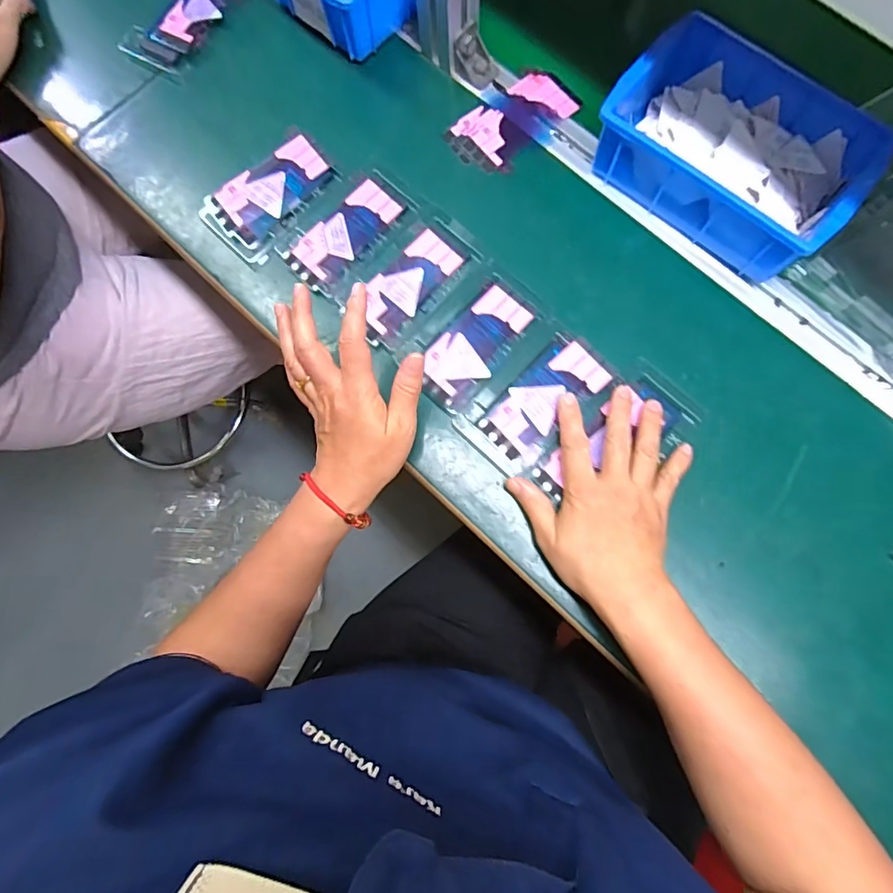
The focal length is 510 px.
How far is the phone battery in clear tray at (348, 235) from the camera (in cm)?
45.5
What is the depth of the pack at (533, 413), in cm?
41.9
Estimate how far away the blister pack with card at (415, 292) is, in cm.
44.4
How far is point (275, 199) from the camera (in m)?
0.457
